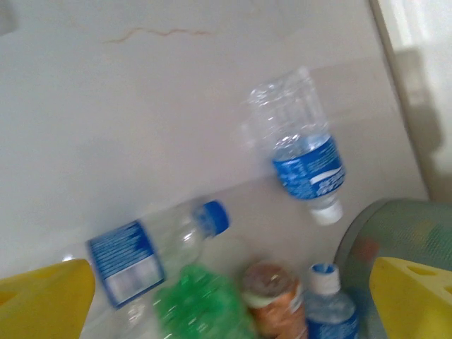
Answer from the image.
Check whether the width of the bottle at <299, 144> is under 0.04 metres. Answer: No
depth of the blue cap at <215, 210>
A rough figure will do. Use a full sentence. Answer: The camera sees the blue cap at <215, 210> at a depth of 0.25 metres.
Could you work out the distance between the blue cap at <215, 210> and the bottle at <299, 144>? A rough figure will do. Use a full sentence. Answer: The actual distance between the blue cap at <215, 210> and the bottle at <299, 144> is close to 0.10 metres.
